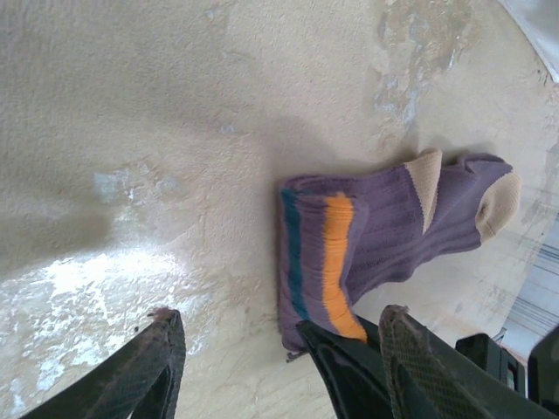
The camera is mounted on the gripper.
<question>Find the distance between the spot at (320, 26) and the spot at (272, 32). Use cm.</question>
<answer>2.3</answer>
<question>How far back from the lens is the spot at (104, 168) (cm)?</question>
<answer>10.0</answer>
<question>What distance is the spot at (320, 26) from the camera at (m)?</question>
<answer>0.130</answer>
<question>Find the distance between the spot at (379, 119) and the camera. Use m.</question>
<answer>0.174</answer>
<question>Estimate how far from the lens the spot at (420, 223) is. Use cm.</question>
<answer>20.6</answer>
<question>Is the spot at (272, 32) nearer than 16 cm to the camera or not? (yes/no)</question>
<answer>yes</answer>
